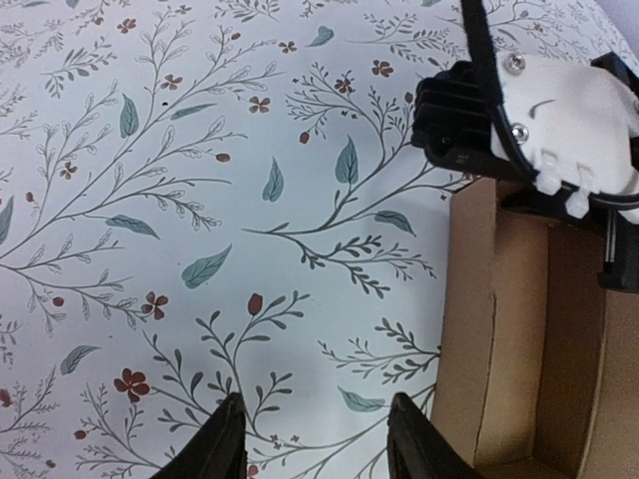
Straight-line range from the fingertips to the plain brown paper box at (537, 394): 184 millimeters.
